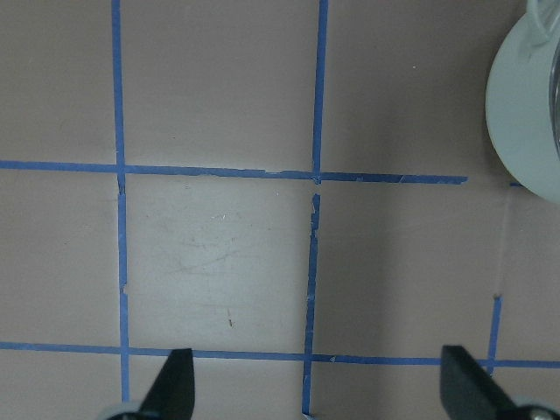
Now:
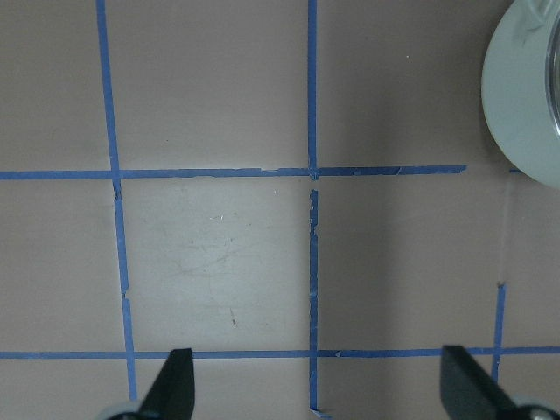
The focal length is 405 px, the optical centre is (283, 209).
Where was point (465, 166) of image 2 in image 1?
[466, 178]
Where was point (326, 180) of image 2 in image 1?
[329, 185]
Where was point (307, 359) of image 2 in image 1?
[301, 362]
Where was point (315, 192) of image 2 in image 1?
[317, 196]
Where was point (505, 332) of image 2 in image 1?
[499, 345]
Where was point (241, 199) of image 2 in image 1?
[244, 200]
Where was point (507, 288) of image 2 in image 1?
[504, 300]
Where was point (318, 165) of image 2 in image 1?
[321, 170]
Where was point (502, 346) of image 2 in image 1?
[496, 358]
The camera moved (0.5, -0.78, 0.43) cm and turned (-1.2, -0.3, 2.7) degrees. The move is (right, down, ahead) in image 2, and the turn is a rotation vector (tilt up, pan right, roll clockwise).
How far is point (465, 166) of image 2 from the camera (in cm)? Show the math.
Match in image 1: (466, 178)
Lens distortion: small
With the camera's turn undone = (466, 178) rotated by (1.2, 0.3, -2.7) degrees = (467, 161)
Parallax in y = 161 - 166 = -5 px, too small to triangulate
Estimated depth ≈ 49.1 cm
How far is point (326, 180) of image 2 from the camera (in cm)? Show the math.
Match in image 1: (329, 185)
Lens distortion: small
With the camera's turn undone = (329, 185) rotated by (1.2, 0.3, -2.7) degrees = (330, 174)
Parallax in y = 174 - 180 = -6 px, too small to triangulate
Estimated depth ≈ 49.5 cm
